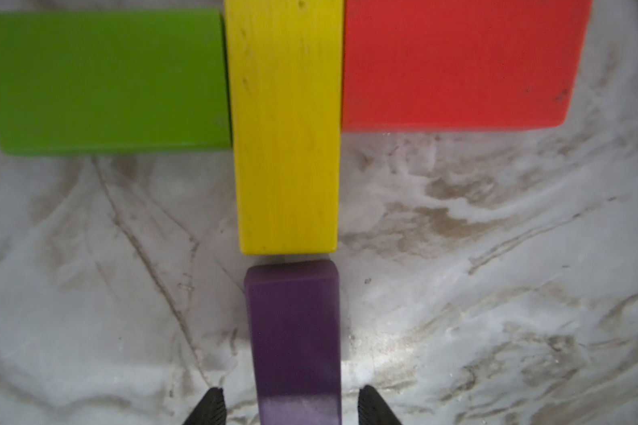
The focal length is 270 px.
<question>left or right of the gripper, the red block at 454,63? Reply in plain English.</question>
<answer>Right for the red block at 454,63.</answer>
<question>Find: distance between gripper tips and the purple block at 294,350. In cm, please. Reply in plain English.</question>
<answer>It's 2.0 cm.</answer>
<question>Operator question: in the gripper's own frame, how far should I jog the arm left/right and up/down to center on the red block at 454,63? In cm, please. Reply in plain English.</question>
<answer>To center the red block at 454,63 on the tool axis, the gripper moves 4.0 cm right and 9.6 cm up.</answer>
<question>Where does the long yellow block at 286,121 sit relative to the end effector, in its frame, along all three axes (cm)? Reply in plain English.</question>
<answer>Move the gripper 0.2 cm left, 8.3 cm up and 1.4 cm forward.</answer>
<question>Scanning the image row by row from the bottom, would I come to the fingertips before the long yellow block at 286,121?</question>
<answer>Yes.</answer>
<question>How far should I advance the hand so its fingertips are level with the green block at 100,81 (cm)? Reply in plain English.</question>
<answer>About 1.5 cm.</answer>
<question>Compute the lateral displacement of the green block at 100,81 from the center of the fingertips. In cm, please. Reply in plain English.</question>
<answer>I'd say 4.8 cm left.</answer>
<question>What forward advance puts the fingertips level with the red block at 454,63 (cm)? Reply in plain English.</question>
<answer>I'd say 1.7 cm.</answer>
